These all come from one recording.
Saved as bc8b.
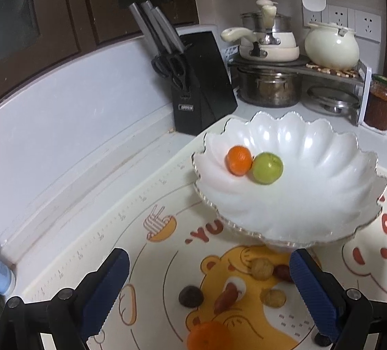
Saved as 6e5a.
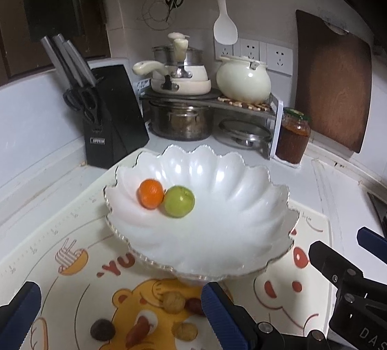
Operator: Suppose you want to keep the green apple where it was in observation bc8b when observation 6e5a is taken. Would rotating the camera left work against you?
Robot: no
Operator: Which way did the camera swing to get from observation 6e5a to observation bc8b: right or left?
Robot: left
